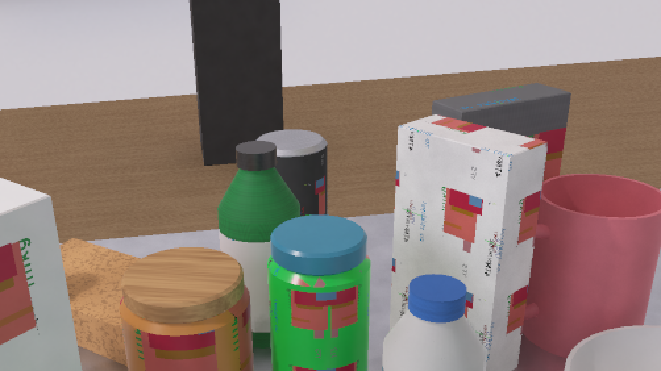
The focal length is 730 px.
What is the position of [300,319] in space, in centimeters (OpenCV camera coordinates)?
(-1.8, 8.1, 43.8)

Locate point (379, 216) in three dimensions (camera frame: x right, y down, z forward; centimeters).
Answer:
(5.2, 3.4, 79.7)

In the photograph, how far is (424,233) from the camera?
525 millimetres

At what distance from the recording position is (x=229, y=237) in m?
0.53

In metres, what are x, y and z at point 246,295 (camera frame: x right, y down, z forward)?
(-0.054, 0.071, 0.466)

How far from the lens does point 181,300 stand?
0.42 meters

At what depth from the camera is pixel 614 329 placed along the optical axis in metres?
0.53

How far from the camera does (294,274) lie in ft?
1.42

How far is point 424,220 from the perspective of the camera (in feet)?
1.71

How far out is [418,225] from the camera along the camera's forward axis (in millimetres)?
528

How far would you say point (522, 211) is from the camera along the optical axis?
1.592ft

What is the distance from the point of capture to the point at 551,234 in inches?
21.26
